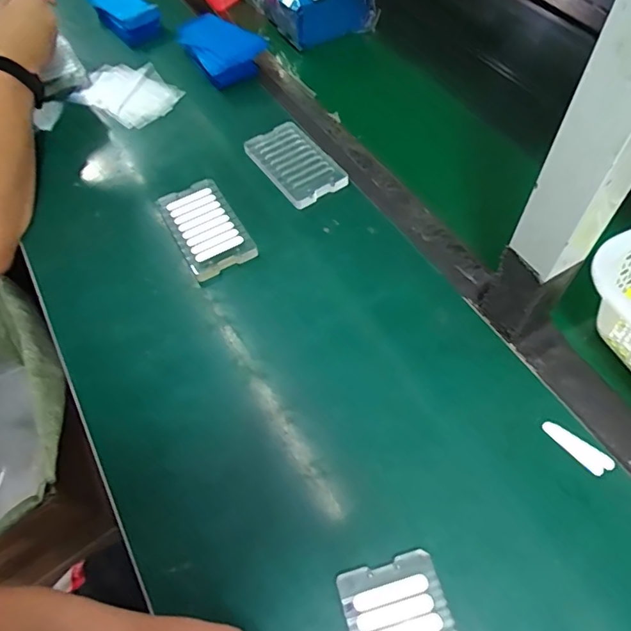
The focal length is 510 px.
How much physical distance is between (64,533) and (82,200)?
0.383 meters

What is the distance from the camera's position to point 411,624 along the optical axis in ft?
1.095

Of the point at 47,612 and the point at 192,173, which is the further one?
the point at 192,173

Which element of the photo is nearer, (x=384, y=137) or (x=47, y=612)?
(x=47, y=612)

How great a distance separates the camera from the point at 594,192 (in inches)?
11.92

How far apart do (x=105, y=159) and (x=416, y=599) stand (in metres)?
0.589

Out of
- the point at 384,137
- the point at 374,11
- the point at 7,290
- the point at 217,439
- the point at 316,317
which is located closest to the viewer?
the point at 217,439

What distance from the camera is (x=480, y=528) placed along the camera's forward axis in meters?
0.371

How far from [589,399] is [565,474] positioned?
70 mm

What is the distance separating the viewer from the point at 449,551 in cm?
36.5

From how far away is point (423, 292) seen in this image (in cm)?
49.0

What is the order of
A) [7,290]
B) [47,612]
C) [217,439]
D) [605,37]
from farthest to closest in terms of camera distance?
[7,290], [217,439], [47,612], [605,37]

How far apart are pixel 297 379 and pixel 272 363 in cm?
2.8

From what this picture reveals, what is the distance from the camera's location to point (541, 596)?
34.6 cm

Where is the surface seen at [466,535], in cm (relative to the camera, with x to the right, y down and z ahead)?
(10.9, 15.9, 36.9)

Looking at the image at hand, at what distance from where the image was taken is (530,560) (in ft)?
1.172

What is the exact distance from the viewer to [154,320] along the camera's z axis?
49.1 cm

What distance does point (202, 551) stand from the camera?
37.5cm

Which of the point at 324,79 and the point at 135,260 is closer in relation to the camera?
the point at 135,260

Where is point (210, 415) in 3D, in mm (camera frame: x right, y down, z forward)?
(-88, 84, 432)

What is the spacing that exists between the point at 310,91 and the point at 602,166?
0.477m

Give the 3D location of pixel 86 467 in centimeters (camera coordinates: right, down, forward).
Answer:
(-26.8, 17.8, 59.8)

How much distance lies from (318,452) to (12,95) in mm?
503
